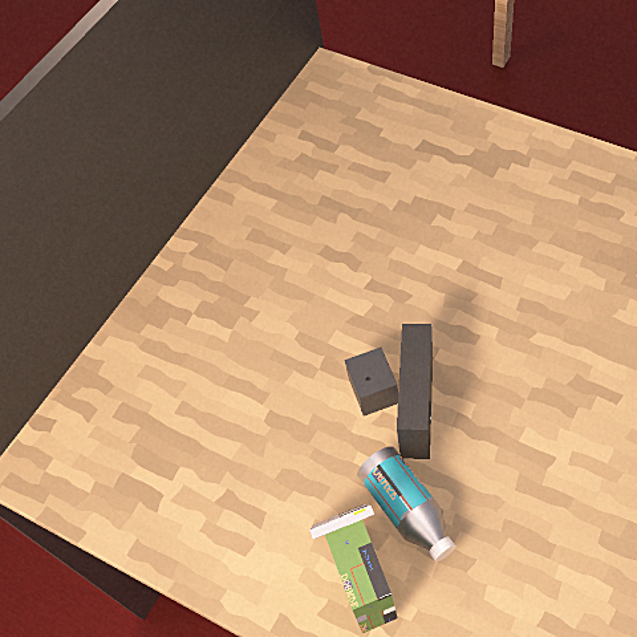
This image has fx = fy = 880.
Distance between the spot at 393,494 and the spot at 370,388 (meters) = 0.15
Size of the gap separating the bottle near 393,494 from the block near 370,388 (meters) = 0.07
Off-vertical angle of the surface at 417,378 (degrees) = 90
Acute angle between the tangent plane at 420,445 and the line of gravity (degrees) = 0
